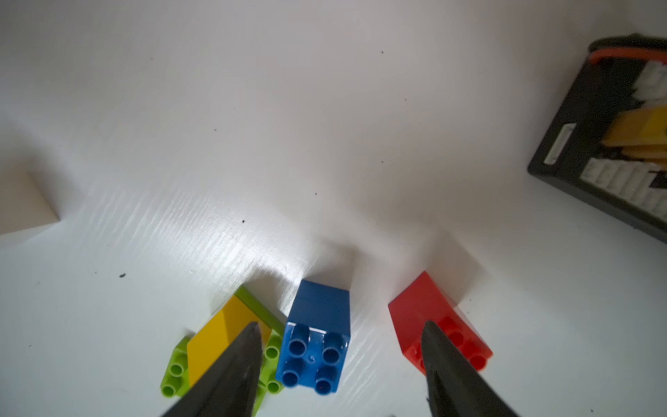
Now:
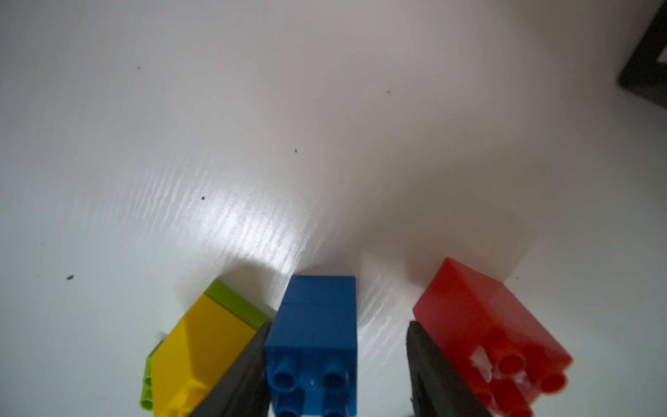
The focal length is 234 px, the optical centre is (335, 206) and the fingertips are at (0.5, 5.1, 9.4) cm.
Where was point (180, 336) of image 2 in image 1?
[217, 325]
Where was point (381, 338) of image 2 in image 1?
[367, 344]
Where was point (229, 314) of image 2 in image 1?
[252, 312]
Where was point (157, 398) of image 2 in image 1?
[188, 377]
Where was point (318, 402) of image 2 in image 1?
[313, 374]
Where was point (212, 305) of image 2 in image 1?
[240, 304]
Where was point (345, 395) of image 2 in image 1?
[335, 371]
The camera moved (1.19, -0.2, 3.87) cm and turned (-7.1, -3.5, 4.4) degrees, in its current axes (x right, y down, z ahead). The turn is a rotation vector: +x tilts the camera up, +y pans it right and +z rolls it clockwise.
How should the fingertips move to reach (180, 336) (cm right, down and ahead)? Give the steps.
Match in image 1: (217, 325)
Lens distortion: small
Corrected for the turn = (217, 325) rotated by (7.1, 3.5, -4.4) degrees = (248, 295)
Disparity in x = 248 - 180 = 68 px
Pixels from centre = 248 - 335 = -87 px
Depth = (focal length * move right - pixels from centre * move ahead) / disparity = (234 * 1.19 - (-87) * 3.87) / 68 = (278.46 - (-336.69)) / 68 = 615.15 / 68 = 9.0 cm
Right of the camera ≈ -6.0 cm
Down from the camera ≈ 4.7 cm
From the fingertips = (right, down, depth) - fingertips = (-6.0, 4.7, 9.0) - (0.5, 5.1, 9.4) = (-6.5, -0.4, -0.4) cm
Between the fingers? no
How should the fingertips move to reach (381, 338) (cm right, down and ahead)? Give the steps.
Match in image 1: (367, 344)
Lens distortion: small, but non-square pixels can throw off triangulation
Estimated depth ≈ 12.5 cm
Right of the camera ≈ 2.5 cm
Down from the camera ≈ 6.6 cm
From the fingertips = (right, down, depth) - fingertips = (2.5, 6.6, 12.5) - (0.5, 5.1, 9.4) = (2.0, 1.5, 3.1) cm
Between the fingers? no
